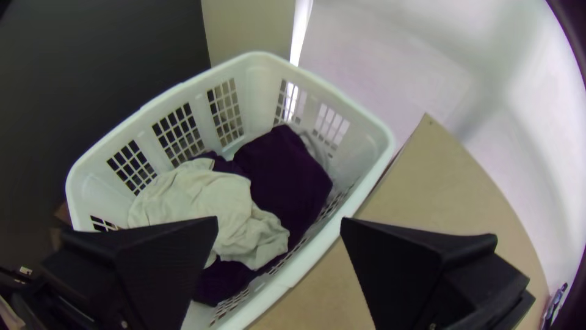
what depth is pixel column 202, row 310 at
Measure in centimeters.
Pixel column 202, row 310 sits about 36.0cm away.
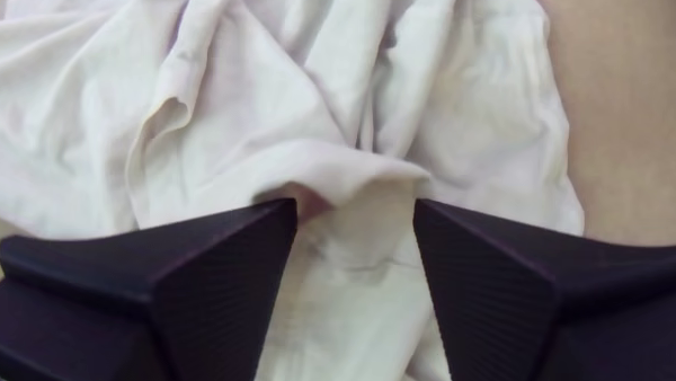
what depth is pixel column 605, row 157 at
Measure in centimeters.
Pixel column 605, row 157 sits about 16.4cm away.
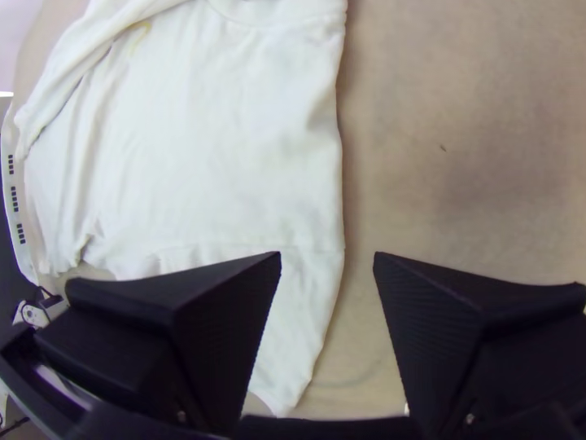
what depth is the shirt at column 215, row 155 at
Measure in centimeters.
The shirt at column 215, row 155 sits about 17.0cm away.
